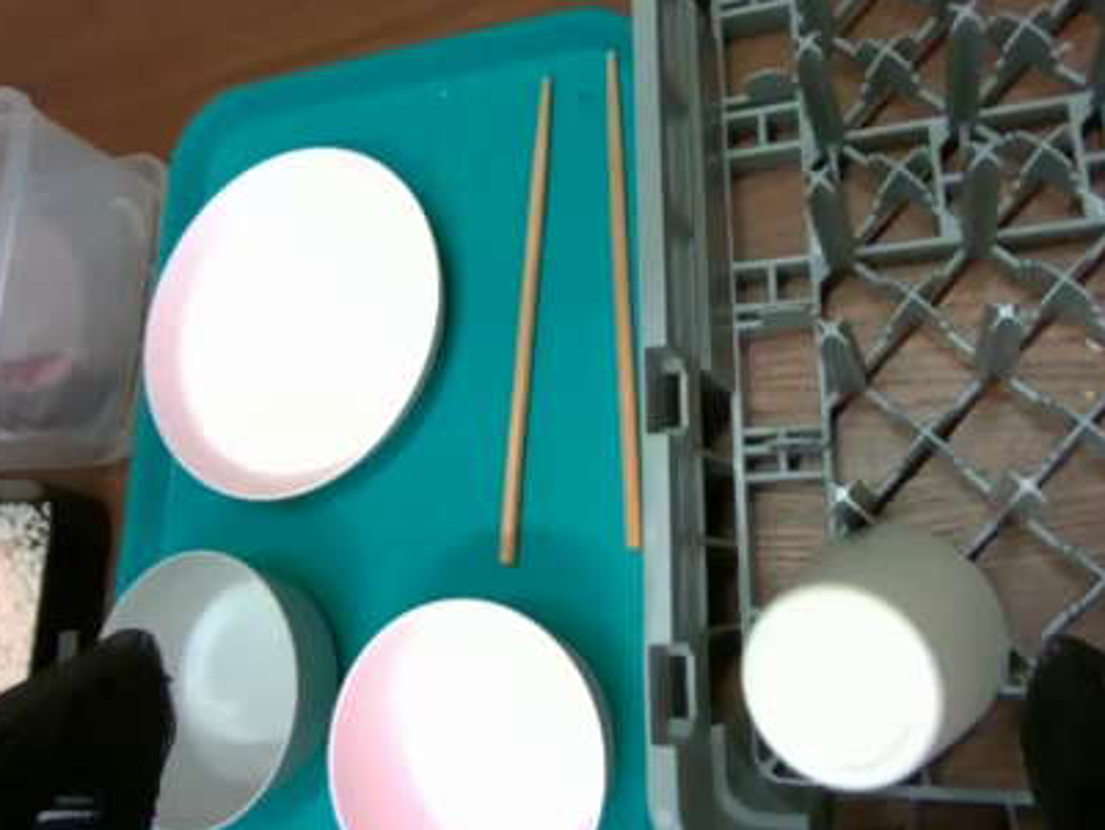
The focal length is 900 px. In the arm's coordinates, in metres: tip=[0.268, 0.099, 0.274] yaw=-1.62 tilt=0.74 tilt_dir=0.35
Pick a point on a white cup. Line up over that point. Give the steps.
White cup: at (880, 646)
Going straight down, the gripper lands at: (798, 614)
Error right in the image ≈ 0.021 m
Error up in the image ≈ -0.008 m
Image right, in the arm's axes = (cos(yaw), sin(yaw)) = (cos(-1.62), sin(-1.62)) = (-0.049, -0.999)
Image up, in the arm's axes = (-sin(yaw), cos(yaw)) = (0.999, -0.049)
Move = error right × image right + error up × image up = 0.021 × (-0.049, -0.999) + (-0.008) × (0.999, -0.049) = (-0.009, -0.021) m
New position = tip + move = (0.268, 0.099) + (-0.009, -0.021) = (0.259, 0.078) m
Distance to move = √((-0.009)² + (-0.021)²) = 0.023 m
Lined up before moving (within 0.02 m)? 0.023 ≥ 0.02, so no
